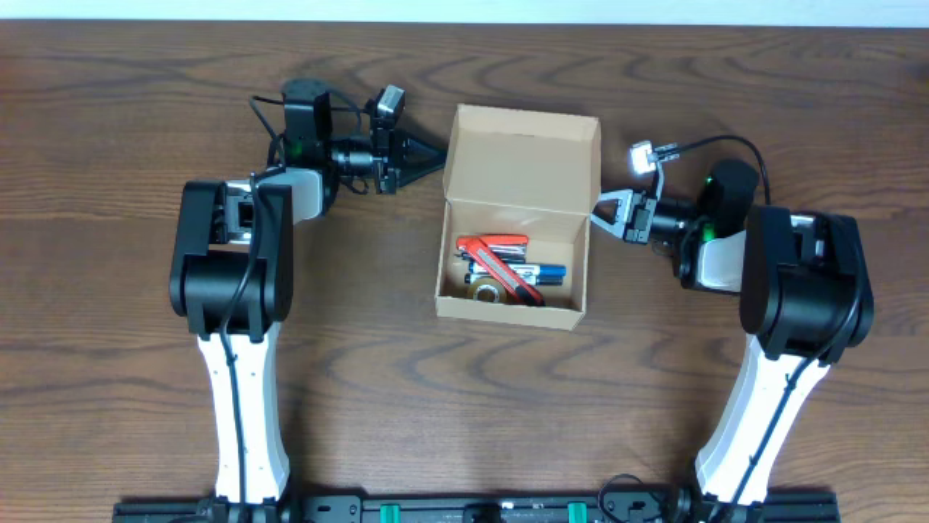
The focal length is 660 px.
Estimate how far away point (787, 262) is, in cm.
57.7
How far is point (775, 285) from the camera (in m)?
0.563
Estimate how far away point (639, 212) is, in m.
0.887
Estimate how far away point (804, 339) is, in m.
0.572
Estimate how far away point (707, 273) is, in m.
0.780
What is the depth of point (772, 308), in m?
0.559
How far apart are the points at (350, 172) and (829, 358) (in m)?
0.588
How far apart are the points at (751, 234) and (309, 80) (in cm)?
55.0
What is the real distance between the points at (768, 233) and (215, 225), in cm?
50.7
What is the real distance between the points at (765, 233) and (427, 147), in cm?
45.3
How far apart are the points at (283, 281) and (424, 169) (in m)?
0.332
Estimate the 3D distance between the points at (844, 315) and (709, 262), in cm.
22.9
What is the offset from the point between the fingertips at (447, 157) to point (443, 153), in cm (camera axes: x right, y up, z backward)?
-0.6, 0.5, 0.6
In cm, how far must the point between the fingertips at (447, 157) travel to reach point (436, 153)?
1.7
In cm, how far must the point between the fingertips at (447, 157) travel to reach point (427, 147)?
3.1
